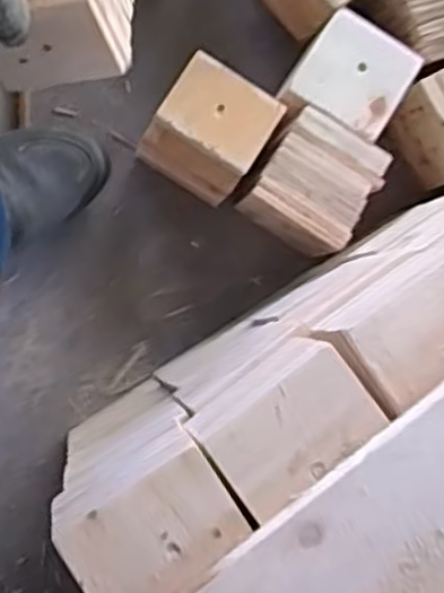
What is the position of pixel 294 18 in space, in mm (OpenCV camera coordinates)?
(69, -263, 748)

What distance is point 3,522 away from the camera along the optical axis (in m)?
0.706

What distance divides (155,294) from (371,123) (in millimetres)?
239

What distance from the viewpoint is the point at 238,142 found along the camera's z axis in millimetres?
665

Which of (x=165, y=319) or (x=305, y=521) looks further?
(x=165, y=319)

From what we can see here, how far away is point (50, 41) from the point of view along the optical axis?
0.501 m

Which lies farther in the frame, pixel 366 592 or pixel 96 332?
pixel 96 332

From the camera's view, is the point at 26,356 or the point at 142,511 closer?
the point at 142,511

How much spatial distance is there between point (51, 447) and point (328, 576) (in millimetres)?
343

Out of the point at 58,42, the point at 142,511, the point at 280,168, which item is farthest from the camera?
the point at 280,168

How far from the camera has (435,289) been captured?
0.469 meters

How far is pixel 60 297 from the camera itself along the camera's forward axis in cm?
71.4

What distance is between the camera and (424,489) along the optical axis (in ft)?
1.459

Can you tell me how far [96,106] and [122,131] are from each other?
0.112 ft

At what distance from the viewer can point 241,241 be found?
0.746 meters

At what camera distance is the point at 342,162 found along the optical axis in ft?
2.231

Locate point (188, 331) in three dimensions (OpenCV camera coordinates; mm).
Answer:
(-32, 31, 735)

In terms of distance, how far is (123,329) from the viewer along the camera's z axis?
72.1cm

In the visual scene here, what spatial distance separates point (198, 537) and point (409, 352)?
0.153 meters

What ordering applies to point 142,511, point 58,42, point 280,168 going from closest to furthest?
point 142,511
point 58,42
point 280,168

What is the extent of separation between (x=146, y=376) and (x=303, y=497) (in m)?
0.307

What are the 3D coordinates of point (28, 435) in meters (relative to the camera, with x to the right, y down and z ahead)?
(-0.170, 0.121, 0.706)

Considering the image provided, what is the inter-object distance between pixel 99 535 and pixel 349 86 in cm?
43.1
